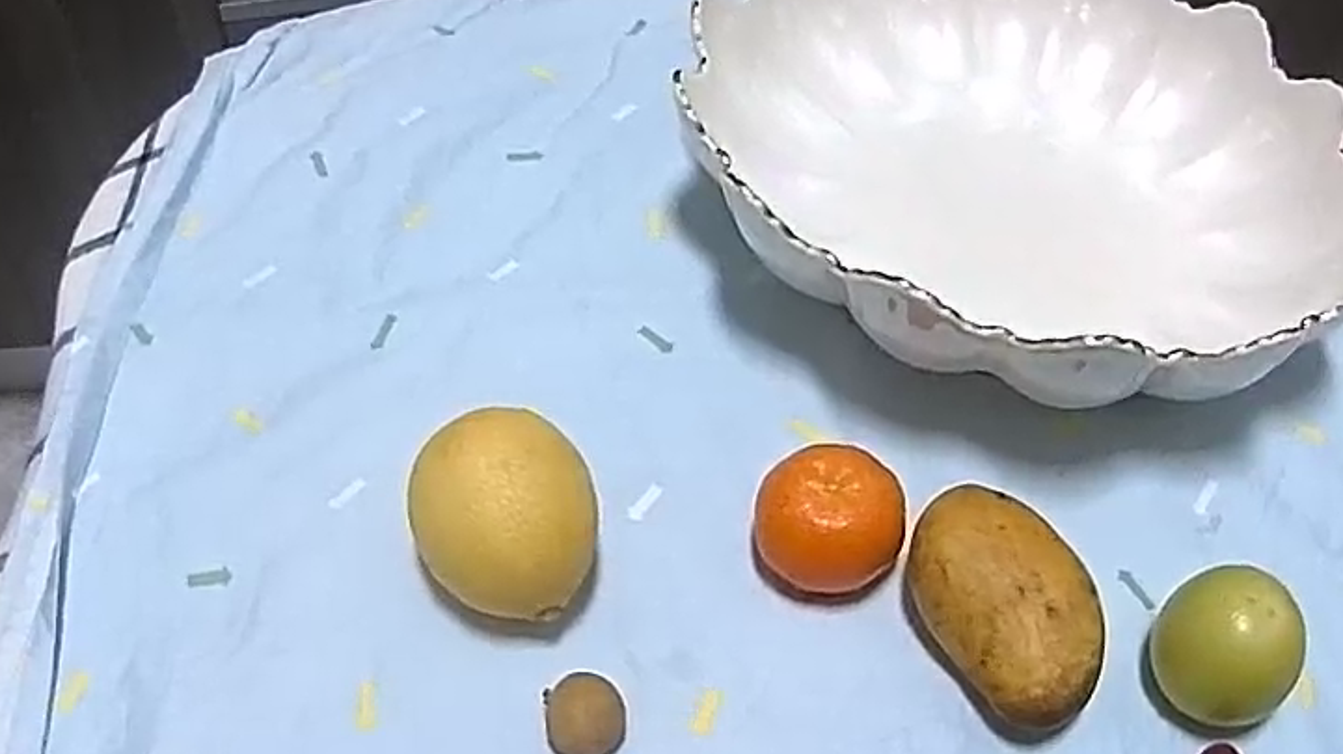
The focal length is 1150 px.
- To centre the green apple, which direction would be productive to pan, left or right?
A. left
B. right
- B.
- From the camera's view, which side of the lemon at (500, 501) should you push, left or right, to slide it toward the green apple?
A. right
B. left
- B.
- Suppose someone pokes the white scalloped bowl at (1070, 181) so it slides right in the picture; does it go toward the centre or away from the centre of the frame?
A. away from the centre
B. toward the centre
- A.
- Treating the image as a 2D array with row 0 at the bottom, is the green apple in a higher-numbered row than the lemon?
A. no
B. yes
- A.
- Suppose two grippers wait at opposite side edges of the image. Which one, left or right, has the shorter reach to the white scalloped bowl at (1070, 181)?
A. left
B. right
- B.
